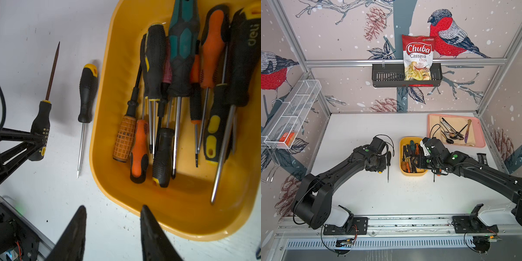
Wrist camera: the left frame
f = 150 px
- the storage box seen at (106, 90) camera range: 19.0 cm
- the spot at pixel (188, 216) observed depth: 16.2 cm
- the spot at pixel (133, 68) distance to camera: 23.0 cm
